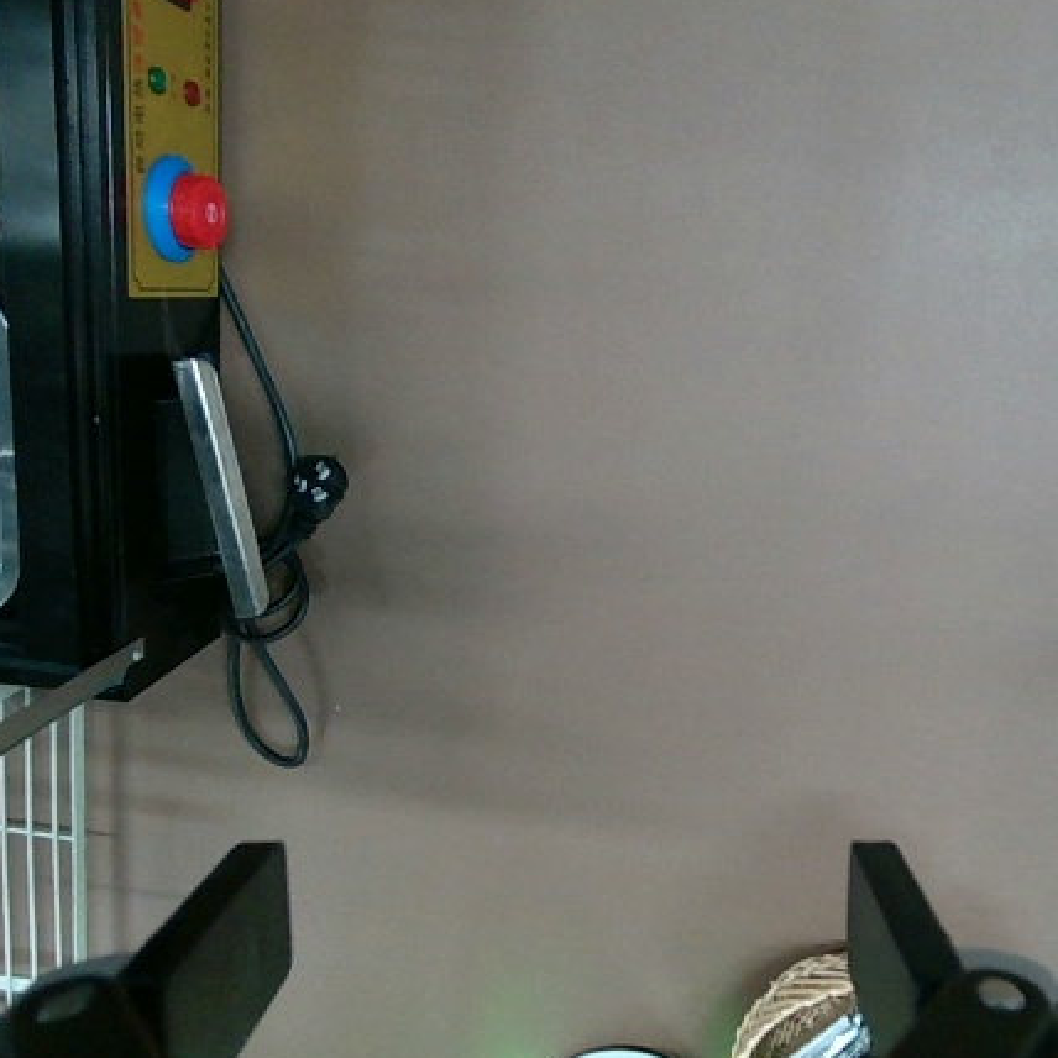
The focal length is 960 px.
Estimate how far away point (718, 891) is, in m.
0.674
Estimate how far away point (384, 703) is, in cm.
66.0
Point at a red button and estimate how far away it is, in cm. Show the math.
Pixel: (198, 203)
Edges: (198, 174), (198, 248)
Size in pixels = 248 - 174 = 74 px
Physical size ≈ 4.0 cm
Depth = focal length * physical size / size in pixels = 960 * 4.0 / 74 = 51.9 cm
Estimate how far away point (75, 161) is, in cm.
45.7
